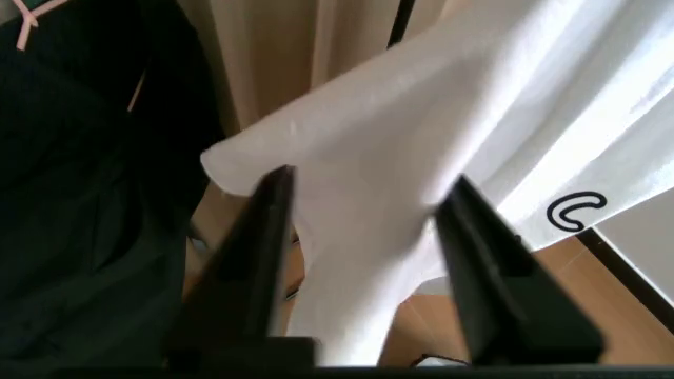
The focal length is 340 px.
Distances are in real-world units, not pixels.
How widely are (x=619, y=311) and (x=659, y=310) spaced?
0.430 ft

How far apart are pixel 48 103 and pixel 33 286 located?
0.453ft

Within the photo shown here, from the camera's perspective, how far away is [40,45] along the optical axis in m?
0.259

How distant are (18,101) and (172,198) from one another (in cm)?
15.6

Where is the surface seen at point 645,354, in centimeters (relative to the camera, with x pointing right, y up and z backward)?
(117.0, -61.6, -127.1)

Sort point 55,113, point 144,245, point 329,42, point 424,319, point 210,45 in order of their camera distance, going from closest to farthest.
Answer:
point 55,113 → point 144,245 → point 210,45 → point 329,42 → point 424,319

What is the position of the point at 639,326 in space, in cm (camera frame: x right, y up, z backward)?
(119.3, -53.2, -131.6)

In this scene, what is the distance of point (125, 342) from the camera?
0.387 meters

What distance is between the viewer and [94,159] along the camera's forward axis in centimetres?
27.5

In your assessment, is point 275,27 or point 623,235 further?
point 623,235

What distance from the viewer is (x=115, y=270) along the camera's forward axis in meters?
0.311

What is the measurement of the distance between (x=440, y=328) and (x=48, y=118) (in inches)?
50.62

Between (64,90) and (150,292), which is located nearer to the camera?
(64,90)

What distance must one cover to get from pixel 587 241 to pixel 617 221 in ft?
0.562

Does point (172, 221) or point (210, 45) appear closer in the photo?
point (172, 221)

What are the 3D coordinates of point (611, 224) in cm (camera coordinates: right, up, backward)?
(108.5, -13.5, -131.7)

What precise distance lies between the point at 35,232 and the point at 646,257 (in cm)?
174.1

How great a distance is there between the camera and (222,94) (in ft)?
2.074

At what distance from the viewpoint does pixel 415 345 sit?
1.198 metres

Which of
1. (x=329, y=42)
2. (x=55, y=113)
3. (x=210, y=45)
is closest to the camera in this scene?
(x=55, y=113)

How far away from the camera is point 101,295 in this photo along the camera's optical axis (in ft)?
1.120

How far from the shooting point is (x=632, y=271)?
133.1 centimetres

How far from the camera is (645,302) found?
1.345 metres
